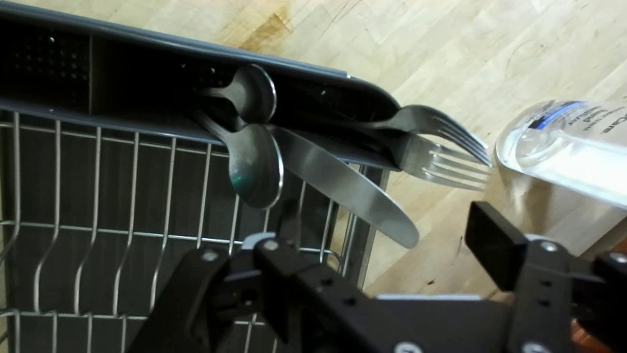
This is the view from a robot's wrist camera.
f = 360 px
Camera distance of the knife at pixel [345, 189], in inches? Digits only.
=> 7.3
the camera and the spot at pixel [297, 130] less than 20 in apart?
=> Yep.
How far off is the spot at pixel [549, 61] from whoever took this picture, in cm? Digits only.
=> 40.7
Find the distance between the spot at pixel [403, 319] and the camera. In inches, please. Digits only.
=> 3.1
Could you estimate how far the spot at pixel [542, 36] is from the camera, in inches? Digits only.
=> 15.7
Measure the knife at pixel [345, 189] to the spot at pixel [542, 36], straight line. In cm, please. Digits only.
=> 35.7
